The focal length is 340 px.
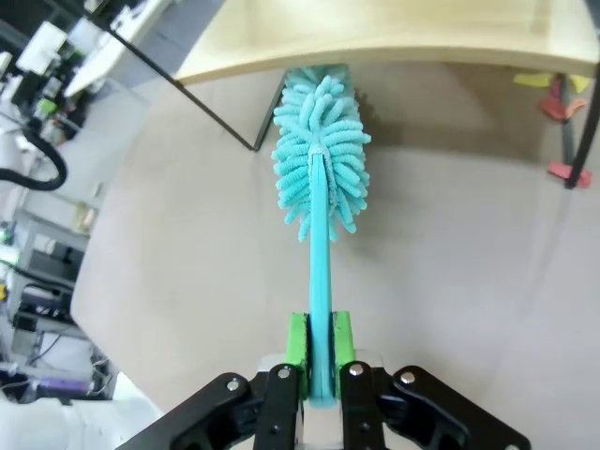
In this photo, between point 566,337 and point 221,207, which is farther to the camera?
point 221,207

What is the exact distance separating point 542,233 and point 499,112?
0.14 metres

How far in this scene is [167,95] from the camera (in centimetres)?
67.2

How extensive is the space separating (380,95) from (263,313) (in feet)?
0.99

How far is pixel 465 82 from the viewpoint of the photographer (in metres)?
0.34

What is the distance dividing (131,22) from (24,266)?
1352mm

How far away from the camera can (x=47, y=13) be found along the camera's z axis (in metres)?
3.58

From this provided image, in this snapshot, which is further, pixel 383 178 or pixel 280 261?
pixel 280 261

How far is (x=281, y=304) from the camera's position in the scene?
369mm

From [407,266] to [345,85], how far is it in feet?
0.58

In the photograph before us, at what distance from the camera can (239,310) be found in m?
0.40

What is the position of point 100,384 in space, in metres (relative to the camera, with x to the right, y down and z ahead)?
(-1.279, 0.977, 1.778)

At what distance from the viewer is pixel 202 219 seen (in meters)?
0.48

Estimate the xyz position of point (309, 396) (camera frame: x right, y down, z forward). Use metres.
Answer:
(0.004, 0.064, 0.122)

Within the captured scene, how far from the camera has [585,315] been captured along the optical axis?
214mm

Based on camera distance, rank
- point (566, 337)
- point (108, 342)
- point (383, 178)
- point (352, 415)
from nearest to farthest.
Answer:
1. point (352, 415)
2. point (566, 337)
3. point (383, 178)
4. point (108, 342)

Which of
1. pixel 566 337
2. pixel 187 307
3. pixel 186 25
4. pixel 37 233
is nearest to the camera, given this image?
pixel 566 337

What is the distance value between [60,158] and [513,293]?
0.65m

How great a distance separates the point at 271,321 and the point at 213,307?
91mm

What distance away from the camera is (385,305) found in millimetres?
314

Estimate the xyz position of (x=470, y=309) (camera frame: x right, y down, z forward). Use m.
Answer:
(0.154, 0.068, 0.273)

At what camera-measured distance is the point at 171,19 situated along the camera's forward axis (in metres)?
3.19

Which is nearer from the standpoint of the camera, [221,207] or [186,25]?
[221,207]
